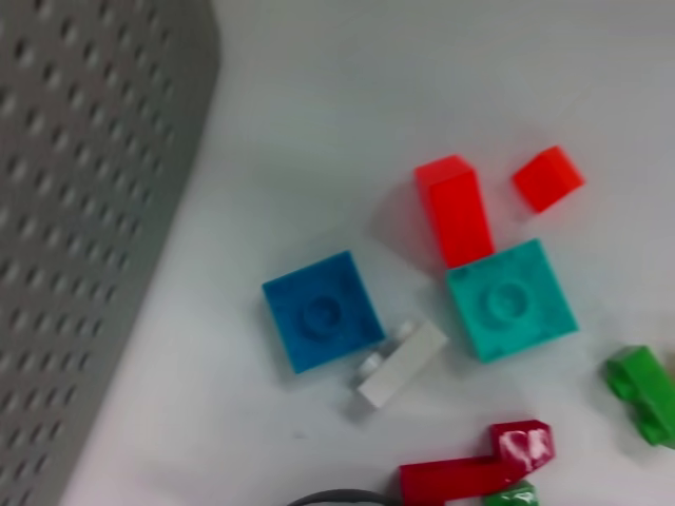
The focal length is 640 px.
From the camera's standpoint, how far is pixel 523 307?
0.688 ft

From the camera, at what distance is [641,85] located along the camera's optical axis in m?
0.231

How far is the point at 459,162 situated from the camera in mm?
215

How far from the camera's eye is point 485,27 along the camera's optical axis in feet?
0.785

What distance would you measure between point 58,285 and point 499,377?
14.1 centimetres

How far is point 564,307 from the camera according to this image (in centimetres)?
20.7

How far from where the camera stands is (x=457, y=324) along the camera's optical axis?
222 millimetres

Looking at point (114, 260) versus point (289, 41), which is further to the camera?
point (289, 41)

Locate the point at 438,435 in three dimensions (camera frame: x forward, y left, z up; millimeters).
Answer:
(217, -36, -60)

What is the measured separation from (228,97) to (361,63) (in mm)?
52

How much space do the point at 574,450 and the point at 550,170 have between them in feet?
0.304

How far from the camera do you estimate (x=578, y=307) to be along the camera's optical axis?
8.67 inches

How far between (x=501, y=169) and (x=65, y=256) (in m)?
0.148

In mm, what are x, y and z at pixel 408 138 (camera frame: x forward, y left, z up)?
(235, -29, 44)

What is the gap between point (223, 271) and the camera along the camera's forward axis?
9.17 inches

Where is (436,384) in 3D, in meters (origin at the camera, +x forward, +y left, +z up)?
(0.220, -0.036, -0.043)

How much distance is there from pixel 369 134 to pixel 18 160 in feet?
0.440

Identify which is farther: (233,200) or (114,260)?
(233,200)

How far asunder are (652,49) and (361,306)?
140 millimetres

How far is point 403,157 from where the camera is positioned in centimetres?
23.4

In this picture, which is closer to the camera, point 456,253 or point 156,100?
point 156,100
